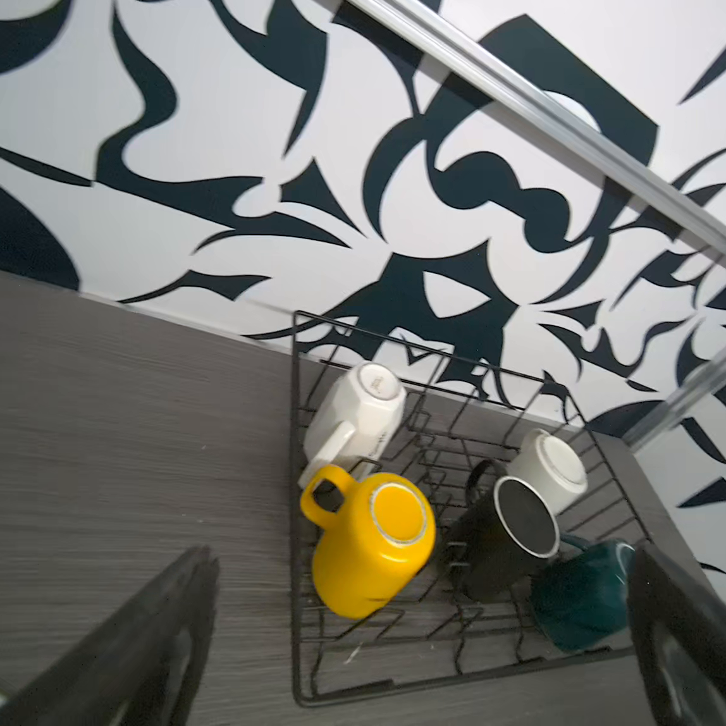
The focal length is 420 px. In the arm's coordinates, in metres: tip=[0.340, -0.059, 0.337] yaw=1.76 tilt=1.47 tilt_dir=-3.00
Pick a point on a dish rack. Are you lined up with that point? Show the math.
Dish rack: at (298, 559)
Going straight down, the gripper lands: below the image
Error right in the image ≈ 0.021 m
Error up in the image ≈ 0.114 m
Image right, in the arm's axes = (cos(yaw), sin(yaw)) = (cos(1.76), sin(1.76)) = (-0.188, 0.982)
Image up, in the arm's axes = (-sin(yaw), cos(yaw)) = (-0.982, -0.188)
Move = error right × image right + error up × image up = 0.021 × (-0.188, 0.982) + 0.114 × (-0.982, -0.188) = (-0.116, -0.001) m
Goal = tip + move = (0.340, -0.059) + (-0.116, -0.001) = (0.224, -0.060) m
Length of the move = √((-0.116)² + (-0.001)²) = 0.116 m
Lined up (within 0.02 m)? 0.116 ≥ 0.02, so no
